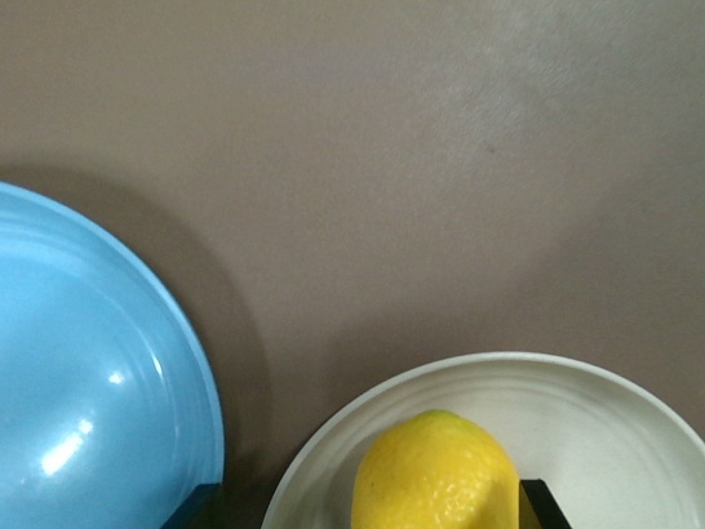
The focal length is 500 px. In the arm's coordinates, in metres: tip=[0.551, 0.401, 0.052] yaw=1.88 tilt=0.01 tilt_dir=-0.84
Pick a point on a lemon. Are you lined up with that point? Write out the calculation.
Lemon: pixel (435, 518)
Where the gripper would land: (373, 488)
Offset right in the image ~ 0.020 m
Offset up in the image ~ -0.005 m
Image right, in the arm's axes = (cos(yaw), sin(yaw)) = (cos(1.88), sin(1.88)) = (-0.304, 0.953)
Image up, in the arm's axes = (-sin(yaw), cos(yaw)) = (-0.953, -0.304)
Move = offset right * image right + offset up * image up = 0.020 * (-0.304, 0.953) + (-0.005) * (-0.953, -0.304) = (-0.001, 0.021) m
New position = tip + move = (0.551, 0.401) + (-0.001, 0.021) = (0.550, 0.422) m
Length of the move = sqrt((-0.001)**2 + 0.021**2) = 0.021 m
Lined up (within 0.02 m)? 0.021 >= 0.02, so no
